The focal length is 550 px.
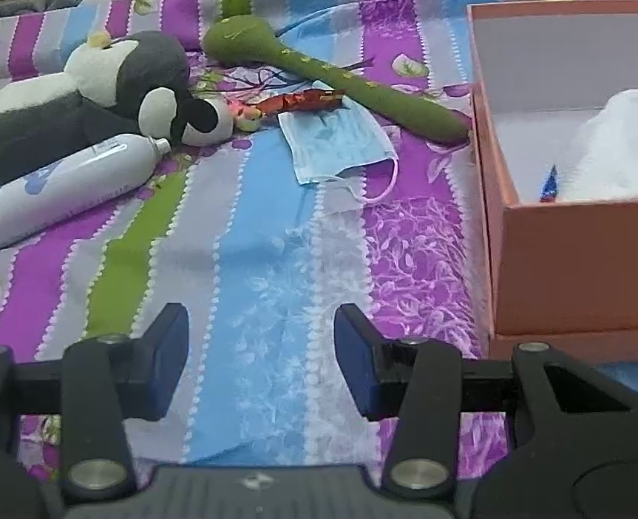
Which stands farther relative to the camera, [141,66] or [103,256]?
[141,66]

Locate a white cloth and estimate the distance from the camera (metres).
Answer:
(629, 150), 0.334 metres

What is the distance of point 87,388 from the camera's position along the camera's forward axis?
0.08 m

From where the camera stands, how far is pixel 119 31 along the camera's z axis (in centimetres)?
78.9

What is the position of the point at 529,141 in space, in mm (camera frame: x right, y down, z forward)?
(200, -105, 483)

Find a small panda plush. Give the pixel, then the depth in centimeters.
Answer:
[189, 117], 54.0 centimeters

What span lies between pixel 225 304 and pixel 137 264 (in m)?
0.09

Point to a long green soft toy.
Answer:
(326, 76)

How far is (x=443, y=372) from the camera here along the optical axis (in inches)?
3.77

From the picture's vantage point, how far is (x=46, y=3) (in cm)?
106.0

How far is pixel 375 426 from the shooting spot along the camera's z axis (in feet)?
1.00

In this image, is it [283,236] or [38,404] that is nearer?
[38,404]

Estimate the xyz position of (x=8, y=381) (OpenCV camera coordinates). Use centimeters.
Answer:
(-5.3, 2.3, 8.4)

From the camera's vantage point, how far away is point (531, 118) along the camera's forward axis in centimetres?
50.8

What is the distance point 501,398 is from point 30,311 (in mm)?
420

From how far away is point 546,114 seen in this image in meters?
0.51

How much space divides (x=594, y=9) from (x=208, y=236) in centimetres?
41.2

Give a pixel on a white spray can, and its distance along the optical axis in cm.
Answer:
(63, 194), 50.1 cm

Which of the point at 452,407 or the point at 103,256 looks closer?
the point at 452,407

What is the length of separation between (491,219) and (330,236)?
0.13m

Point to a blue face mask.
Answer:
(337, 143)

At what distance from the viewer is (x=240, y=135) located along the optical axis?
1.881ft
